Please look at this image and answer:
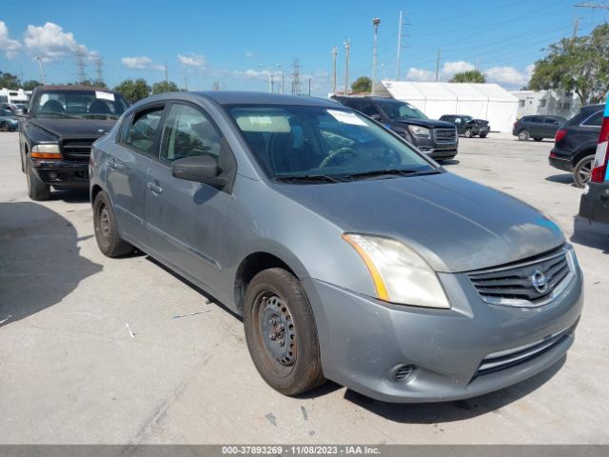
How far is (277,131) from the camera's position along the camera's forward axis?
3371 mm

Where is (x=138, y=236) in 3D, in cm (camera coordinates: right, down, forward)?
(-147, 7, 426)

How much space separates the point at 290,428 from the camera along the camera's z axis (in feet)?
8.21

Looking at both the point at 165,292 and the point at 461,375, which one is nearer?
the point at 461,375

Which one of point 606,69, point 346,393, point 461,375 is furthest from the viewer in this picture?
point 606,69

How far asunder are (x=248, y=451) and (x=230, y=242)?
1.21m

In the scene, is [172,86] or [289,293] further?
[172,86]

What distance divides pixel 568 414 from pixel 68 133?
7130mm

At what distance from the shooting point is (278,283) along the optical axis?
2600 millimetres

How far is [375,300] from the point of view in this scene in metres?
2.22

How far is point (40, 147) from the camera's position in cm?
700

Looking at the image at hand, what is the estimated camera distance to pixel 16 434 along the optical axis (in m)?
2.43

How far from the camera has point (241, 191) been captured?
2965mm

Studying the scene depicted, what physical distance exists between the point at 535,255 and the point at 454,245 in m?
0.51

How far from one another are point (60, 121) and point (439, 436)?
7588 mm

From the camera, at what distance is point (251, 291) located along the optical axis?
2.87 m

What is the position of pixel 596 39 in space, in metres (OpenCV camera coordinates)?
(27.21, -17.62, 44.94)

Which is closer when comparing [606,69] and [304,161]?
[304,161]

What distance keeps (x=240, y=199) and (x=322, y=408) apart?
1307 millimetres

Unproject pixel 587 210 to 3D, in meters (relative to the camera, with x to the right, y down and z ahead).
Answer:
(3.13, -0.19, 5.32)

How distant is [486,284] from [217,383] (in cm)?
165

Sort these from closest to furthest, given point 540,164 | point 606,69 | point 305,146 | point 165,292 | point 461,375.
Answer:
point 461,375 < point 305,146 < point 165,292 < point 540,164 < point 606,69

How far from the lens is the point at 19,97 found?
68.5 m
